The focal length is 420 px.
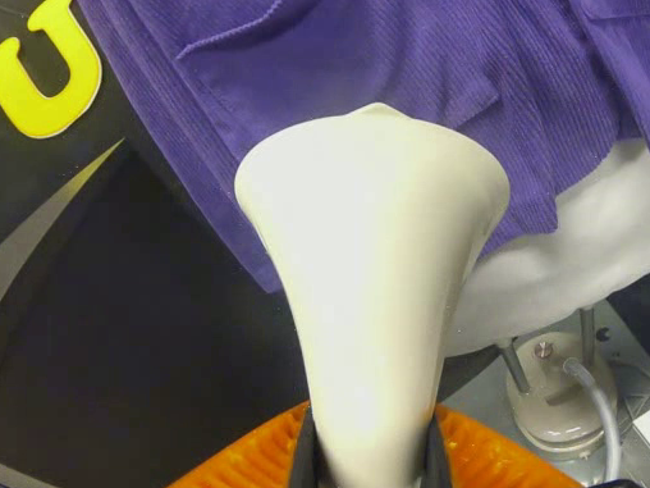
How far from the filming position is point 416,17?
188mm

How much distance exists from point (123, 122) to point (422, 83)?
0.74 metres

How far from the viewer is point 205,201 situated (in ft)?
1.05

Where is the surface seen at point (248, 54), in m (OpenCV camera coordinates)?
(-0.044, -0.117, 0.204)

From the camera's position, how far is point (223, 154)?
26.3 cm

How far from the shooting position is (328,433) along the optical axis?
116 mm

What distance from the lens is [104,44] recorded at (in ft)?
0.74

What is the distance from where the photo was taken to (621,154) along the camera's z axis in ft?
0.71

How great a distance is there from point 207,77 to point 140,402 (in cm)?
21.9

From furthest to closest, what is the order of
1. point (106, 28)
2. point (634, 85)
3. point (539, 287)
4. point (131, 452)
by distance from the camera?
point (539, 287)
point (106, 28)
point (131, 452)
point (634, 85)

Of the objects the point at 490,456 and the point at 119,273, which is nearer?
the point at 490,456

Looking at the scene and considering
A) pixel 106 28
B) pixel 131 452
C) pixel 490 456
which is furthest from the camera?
pixel 106 28

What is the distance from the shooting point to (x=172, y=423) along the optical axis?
0.753ft

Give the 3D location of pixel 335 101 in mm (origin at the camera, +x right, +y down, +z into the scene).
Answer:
(5, -91, 222)

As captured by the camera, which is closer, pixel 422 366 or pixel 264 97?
pixel 422 366

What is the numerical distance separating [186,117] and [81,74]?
68.5 centimetres

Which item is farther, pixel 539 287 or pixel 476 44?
pixel 539 287

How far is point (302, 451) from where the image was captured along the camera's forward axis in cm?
10.6

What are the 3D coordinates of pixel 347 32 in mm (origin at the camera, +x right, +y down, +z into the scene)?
(9, -129, 198)

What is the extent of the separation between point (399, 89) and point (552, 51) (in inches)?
3.47

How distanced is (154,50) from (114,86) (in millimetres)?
639

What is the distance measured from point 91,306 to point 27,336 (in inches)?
2.18

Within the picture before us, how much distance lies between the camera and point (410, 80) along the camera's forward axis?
0.687ft
